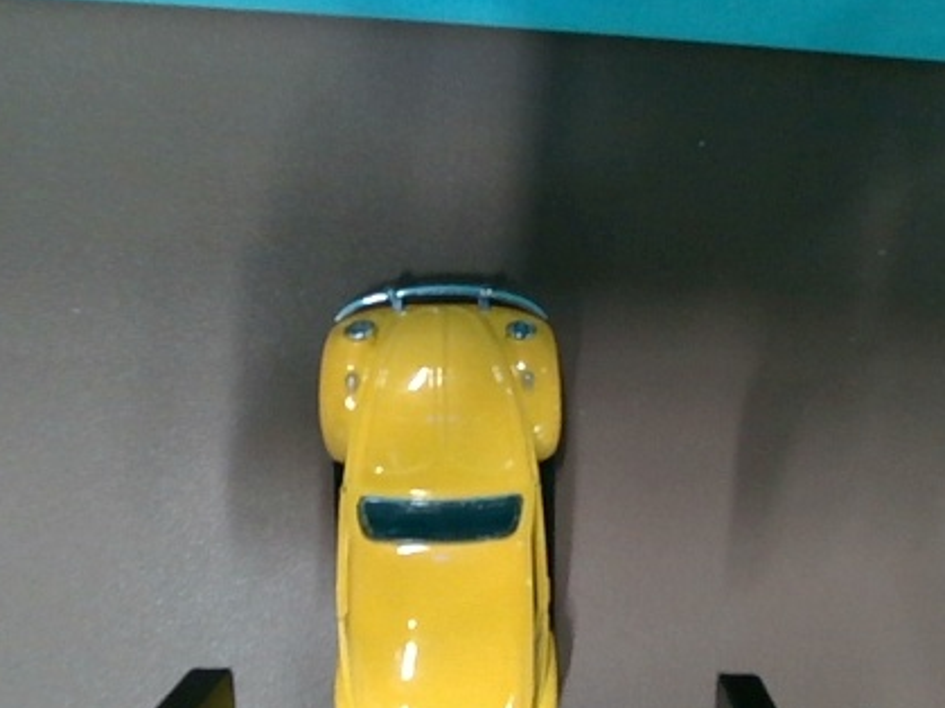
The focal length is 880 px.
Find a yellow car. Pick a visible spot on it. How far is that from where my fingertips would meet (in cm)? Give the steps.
Where the fingertips would meet: at (482, 700), depth ≈ 16.4 cm
Yellow car: at (436, 373), depth ≈ 16.4 cm
Ahead = object depth − fingertip depth = 16.4 − 16.4 = 0.0 cm
Right of the fingertips ≈ -0.9 cm
Down from the fingertips ≈ -6.1 cm
Straight-line distance = √(ahead² + right² + down²) = √(0.0² + (-0.9)² + (-6.1)²) = 6.2 cm
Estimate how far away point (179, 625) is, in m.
0.19
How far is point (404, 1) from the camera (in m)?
0.16
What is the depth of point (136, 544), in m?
0.19
